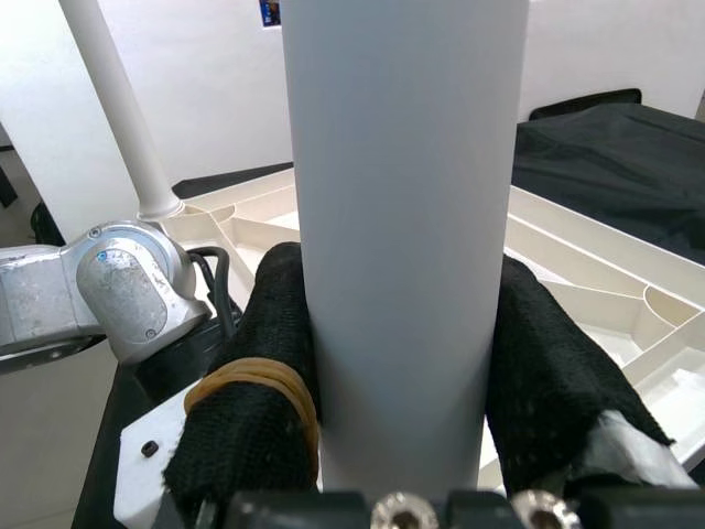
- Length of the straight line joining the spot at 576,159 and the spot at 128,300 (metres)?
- 0.588 metres or so.
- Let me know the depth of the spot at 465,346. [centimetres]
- 6.8 centimetres from the camera.
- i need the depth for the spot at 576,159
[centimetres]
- The depth is 60.5 centimetres.
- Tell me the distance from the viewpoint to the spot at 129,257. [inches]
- Roughly 8.7 inches.
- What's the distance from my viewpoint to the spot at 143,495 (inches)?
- Depth: 5.5 inches.
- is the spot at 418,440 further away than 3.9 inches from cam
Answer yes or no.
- no
